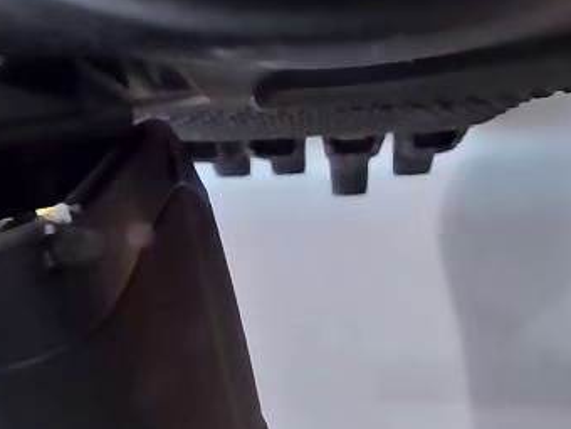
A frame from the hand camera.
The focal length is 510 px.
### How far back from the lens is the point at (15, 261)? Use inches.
1.9 inches

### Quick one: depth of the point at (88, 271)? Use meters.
0.052 meters

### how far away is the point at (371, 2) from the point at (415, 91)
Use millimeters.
15 millimeters

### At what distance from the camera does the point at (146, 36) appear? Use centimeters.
6.3 centimeters

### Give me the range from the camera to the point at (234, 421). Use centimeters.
6.9 centimeters

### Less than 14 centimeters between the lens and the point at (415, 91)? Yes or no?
yes

